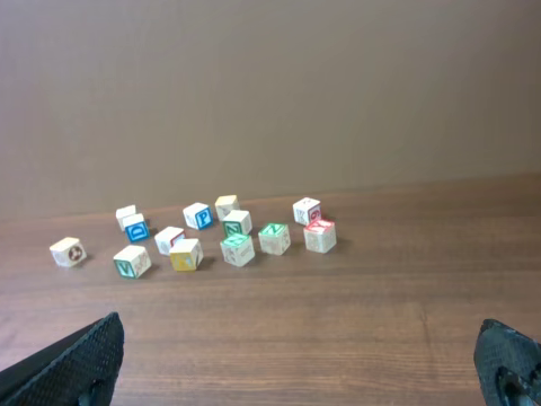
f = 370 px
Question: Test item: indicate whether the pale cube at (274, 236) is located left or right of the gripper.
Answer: The answer is left.

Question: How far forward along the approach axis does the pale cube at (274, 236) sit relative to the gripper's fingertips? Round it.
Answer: Roughly 33 centimetres.

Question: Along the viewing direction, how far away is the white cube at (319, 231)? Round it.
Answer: The camera is 46 centimetres from the white cube at (319, 231).

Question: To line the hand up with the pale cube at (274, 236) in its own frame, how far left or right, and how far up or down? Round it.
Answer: The sideways and vertical offset from the gripper's axis to the pale cube at (274, 236) is 3 centimetres to the left and 16 centimetres down.

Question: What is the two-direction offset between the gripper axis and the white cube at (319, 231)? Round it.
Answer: To line the gripper up with the white cube at (319, 231) in its own frame, it should move 2 centimetres to the right and 15 centimetres down.

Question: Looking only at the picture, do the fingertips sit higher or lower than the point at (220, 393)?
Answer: The fingertips are higher in the picture.

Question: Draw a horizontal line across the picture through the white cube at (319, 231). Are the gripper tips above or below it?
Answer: In the picture, the gripper tips are below the white cube at (319, 231).

